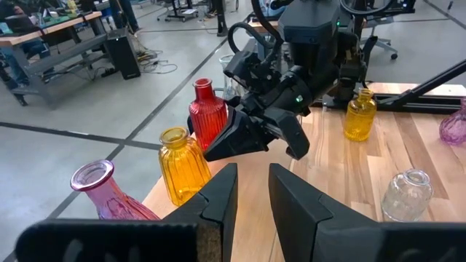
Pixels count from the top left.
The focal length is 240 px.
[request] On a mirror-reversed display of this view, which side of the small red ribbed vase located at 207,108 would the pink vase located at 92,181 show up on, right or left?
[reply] right
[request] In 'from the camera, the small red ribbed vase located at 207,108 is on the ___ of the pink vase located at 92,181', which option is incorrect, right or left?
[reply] left
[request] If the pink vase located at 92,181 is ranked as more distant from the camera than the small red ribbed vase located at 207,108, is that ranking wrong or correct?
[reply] wrong
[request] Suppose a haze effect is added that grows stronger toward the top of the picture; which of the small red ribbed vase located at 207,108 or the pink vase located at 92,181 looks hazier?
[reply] the small red ribbed vase
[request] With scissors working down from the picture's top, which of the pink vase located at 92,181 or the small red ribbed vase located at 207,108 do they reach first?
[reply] the small red ribbed vase
